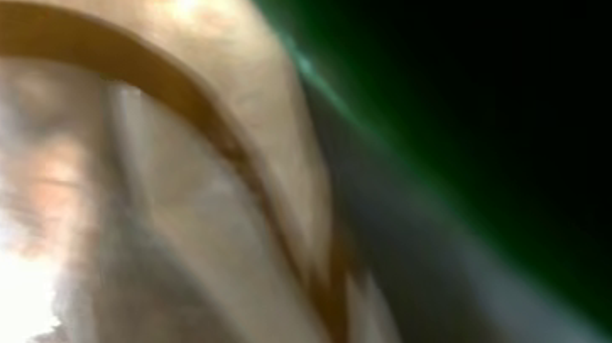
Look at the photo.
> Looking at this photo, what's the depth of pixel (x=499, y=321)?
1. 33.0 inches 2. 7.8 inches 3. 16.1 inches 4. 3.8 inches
4
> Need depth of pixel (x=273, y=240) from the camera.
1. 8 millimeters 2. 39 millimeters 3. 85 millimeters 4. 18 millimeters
3
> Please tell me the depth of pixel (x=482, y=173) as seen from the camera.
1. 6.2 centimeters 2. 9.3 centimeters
2
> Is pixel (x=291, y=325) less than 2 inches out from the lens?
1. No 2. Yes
1
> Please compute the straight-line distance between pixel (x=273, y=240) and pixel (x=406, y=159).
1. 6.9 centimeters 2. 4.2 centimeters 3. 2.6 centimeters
3
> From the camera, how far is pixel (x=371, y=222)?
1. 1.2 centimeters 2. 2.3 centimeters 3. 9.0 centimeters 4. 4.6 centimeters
3
